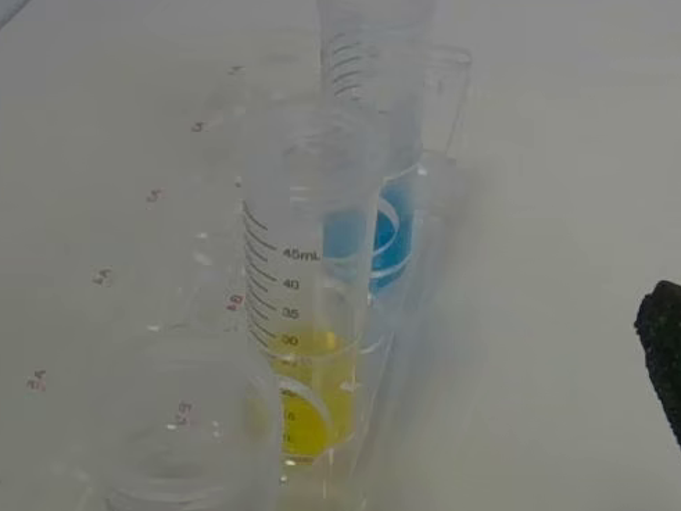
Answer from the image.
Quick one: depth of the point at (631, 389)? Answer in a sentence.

The range from the camera to the point at (631, 389) is 30.8 centimetres.

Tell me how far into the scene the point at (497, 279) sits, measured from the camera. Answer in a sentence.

As far as I can tell, the point at (497, 279) is 34.6 centimetres from the camera.

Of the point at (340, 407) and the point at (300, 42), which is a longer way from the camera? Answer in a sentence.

From the camera's viewpoint, the farther of the point at (340, 407) and the point at (300, 42) is the point at (300, 42).

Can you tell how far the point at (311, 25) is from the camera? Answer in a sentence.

The range from the camera to the point at (311, 25) is 49.3 centimetres.

